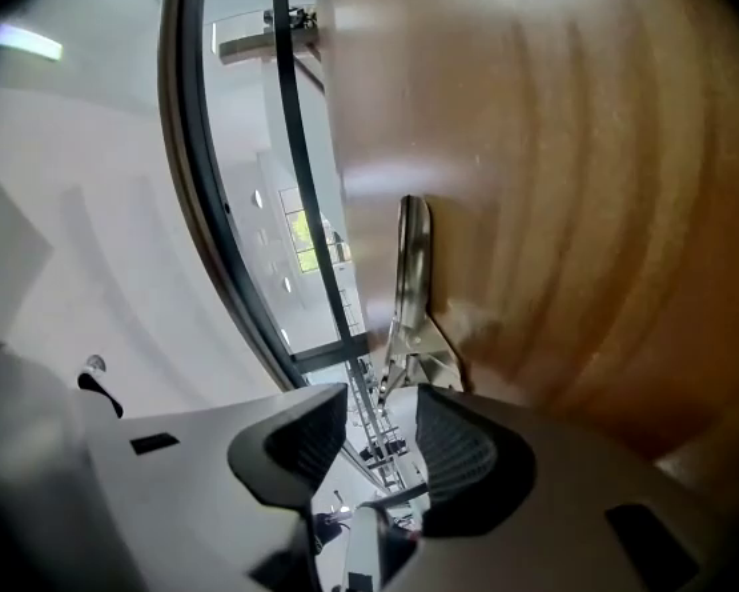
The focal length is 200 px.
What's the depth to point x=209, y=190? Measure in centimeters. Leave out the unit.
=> 29.8
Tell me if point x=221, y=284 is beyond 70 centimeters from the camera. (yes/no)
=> No.
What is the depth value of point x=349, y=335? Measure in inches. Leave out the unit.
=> 22.2
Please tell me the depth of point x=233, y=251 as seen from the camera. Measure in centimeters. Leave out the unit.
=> 37.1
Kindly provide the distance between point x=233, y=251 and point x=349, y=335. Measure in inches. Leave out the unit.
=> 14.1
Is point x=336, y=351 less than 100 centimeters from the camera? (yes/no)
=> Yes.
